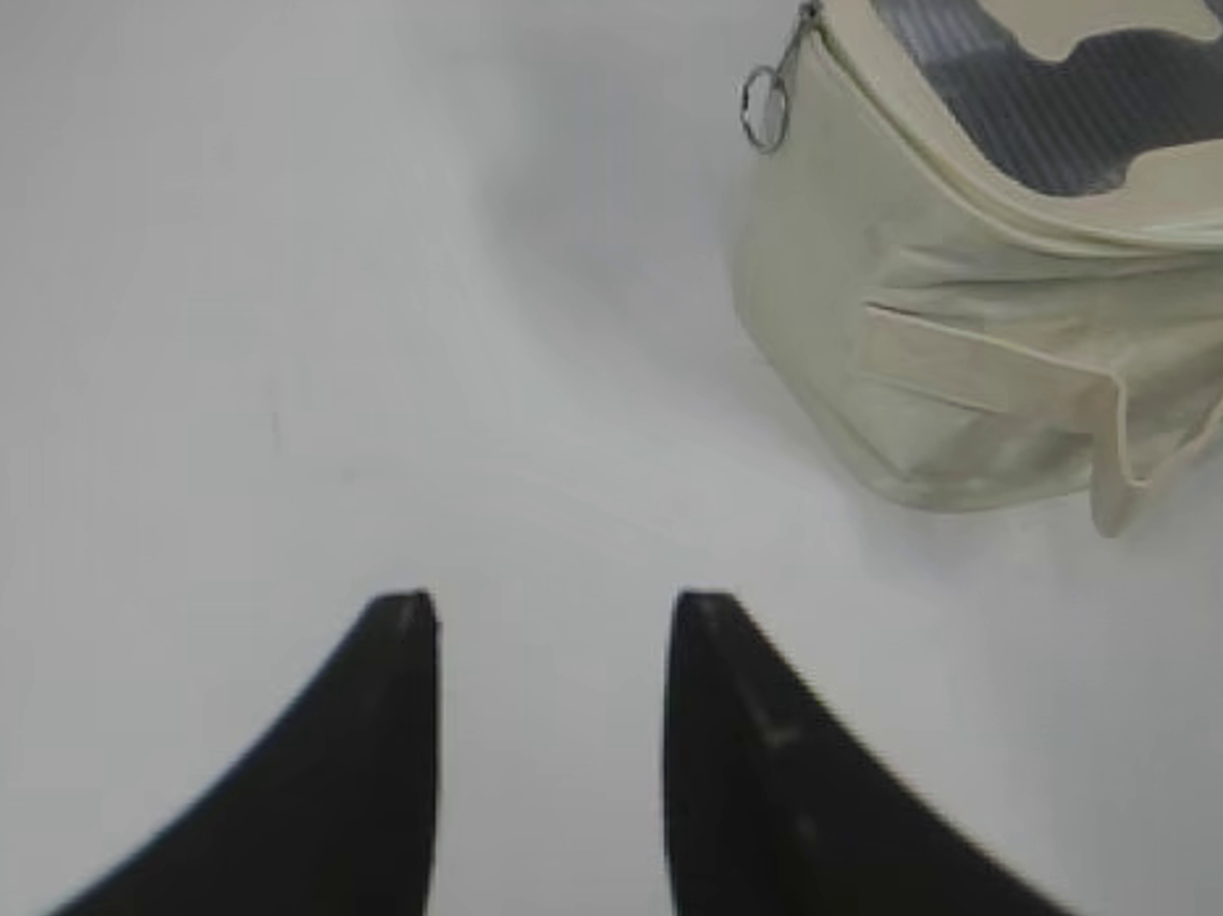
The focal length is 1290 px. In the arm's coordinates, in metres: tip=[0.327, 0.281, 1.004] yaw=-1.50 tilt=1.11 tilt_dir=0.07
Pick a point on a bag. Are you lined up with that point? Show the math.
Bag: at (1061, 174)
Spot straight below the gripper: below the image
Error right in the image ≈ 0.143 m
Error up in the image ≈ 0.216 m
Image right, in the arm's axes = (cos(yaw), sin(yaw)) = (cos(-1.50), sin(-1.50)) = (0.071, -0.997)
Image up, in the arm's axes = (-sin(yaw), cos(yaw)) = (0.997, 0.071)
Move = error right · image right + error up · image up = 0.143 · (0.071, -0.997) + 0.216 · (0.997, 0.071) = (0.226, -0.127) m
Target = tip + move = (0.327, 0.281) + (0.226, -0.127) = (0.553, 0.154) m
Length of the move = √(0.226² + (-0.127)²) = 0.259 m
Lined up (within 0.02 m)? 0.259 ≥ 0.02, so no
